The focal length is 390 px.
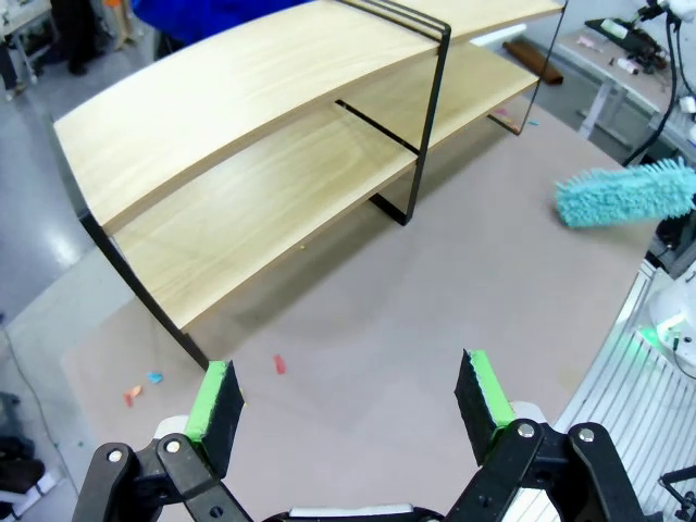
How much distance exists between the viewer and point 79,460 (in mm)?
1033

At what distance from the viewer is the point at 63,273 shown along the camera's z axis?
1465mm

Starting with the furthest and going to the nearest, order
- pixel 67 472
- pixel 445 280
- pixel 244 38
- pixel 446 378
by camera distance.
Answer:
pixel 67 472 → pixel 445 280 → pixel 446 378 → pixel 244 38

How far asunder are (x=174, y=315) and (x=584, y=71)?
3.74 meters

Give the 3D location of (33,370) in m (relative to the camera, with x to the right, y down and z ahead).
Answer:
(-1.256, 0.413, 1.178)

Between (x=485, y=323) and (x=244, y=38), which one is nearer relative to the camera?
(x=244, y=38)

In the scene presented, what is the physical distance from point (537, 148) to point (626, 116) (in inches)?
105.79

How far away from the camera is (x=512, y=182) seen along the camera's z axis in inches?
29.52

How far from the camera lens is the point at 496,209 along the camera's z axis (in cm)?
70.9

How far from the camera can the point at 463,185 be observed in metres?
0.74

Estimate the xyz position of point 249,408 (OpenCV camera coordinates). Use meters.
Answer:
(-0.136, 0.195, 0.511)

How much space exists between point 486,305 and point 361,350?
21.5cm

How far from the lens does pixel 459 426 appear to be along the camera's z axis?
0.50 m

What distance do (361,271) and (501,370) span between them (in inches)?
10.57

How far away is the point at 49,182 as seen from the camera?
175.5 cm

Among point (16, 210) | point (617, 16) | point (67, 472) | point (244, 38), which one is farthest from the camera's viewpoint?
point (617, 16)

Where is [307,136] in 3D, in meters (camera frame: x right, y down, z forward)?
(-0.061, -0.195, 0.567)

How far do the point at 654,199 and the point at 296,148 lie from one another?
626 mm

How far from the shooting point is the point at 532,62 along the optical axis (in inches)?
100.34

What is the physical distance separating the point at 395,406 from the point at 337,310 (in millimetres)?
167

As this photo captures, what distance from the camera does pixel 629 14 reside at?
201.6cm

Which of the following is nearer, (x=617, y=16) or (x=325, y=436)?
(x=325, y=436)
